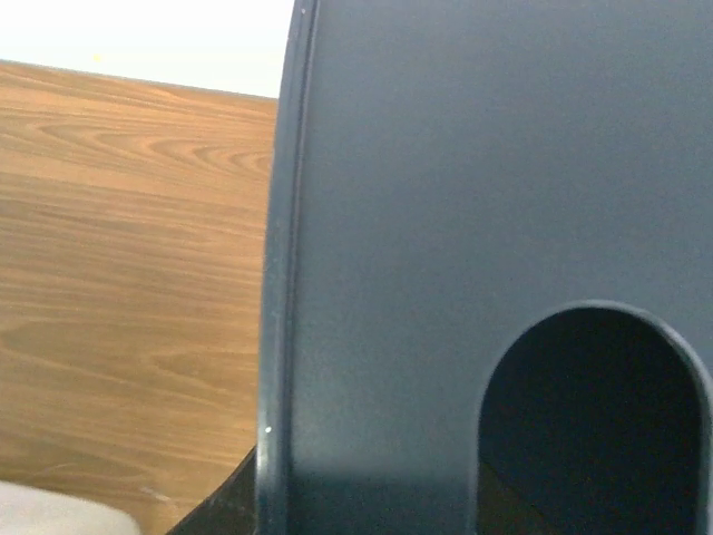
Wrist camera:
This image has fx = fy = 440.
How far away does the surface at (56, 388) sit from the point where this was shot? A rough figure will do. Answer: 0.29 meters.
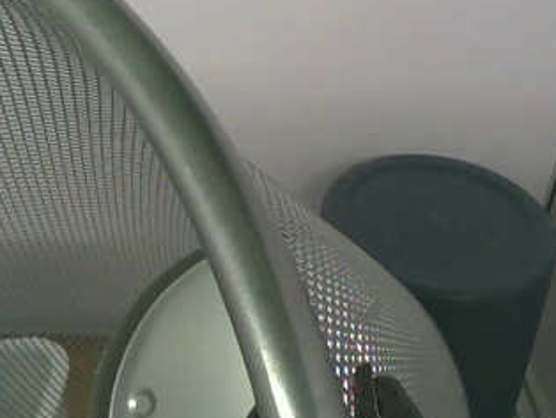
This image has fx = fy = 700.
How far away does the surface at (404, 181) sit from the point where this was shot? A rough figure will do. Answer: 0.58 meters.
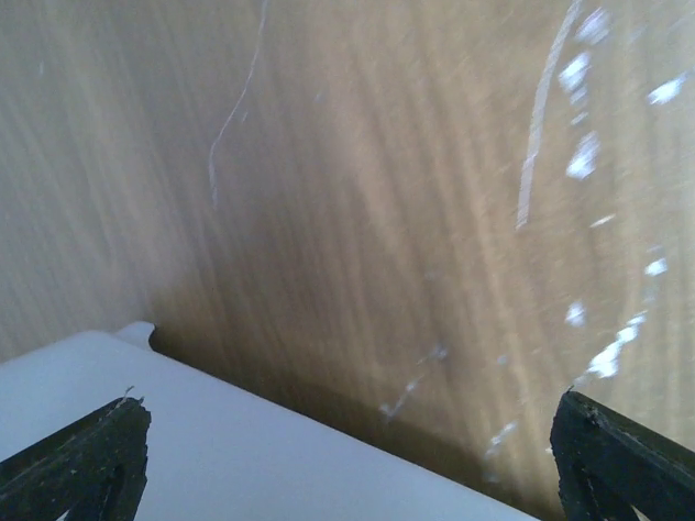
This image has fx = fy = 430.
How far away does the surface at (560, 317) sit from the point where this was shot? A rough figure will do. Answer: 0.14 meters.
